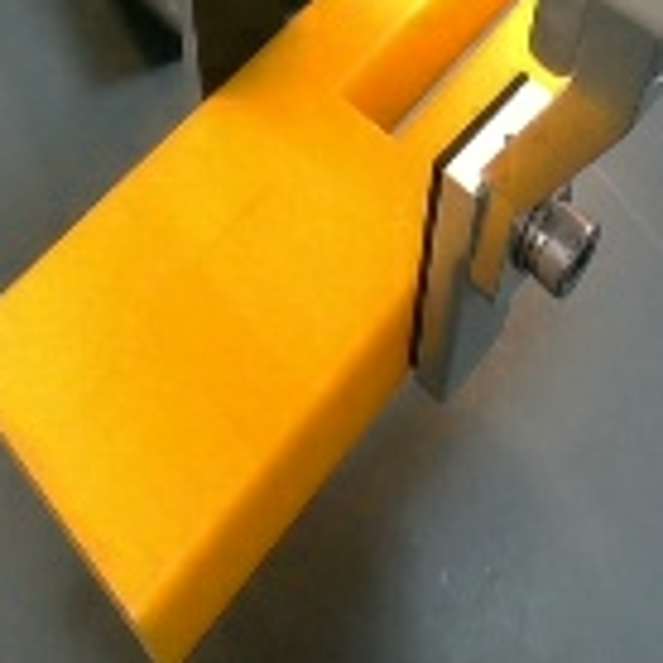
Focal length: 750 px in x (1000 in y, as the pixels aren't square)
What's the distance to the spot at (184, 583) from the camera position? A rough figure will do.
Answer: 4 in
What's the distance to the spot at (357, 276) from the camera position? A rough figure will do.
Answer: 5 in
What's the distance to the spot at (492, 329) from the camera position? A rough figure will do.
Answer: 5 in
